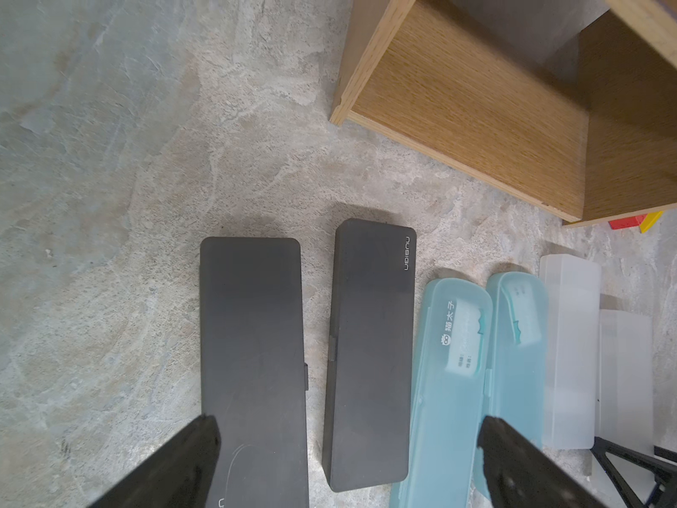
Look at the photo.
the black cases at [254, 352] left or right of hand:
left
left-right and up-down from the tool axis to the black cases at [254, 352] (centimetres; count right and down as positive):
[-6.6, 5.0]
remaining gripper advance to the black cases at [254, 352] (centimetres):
8.7
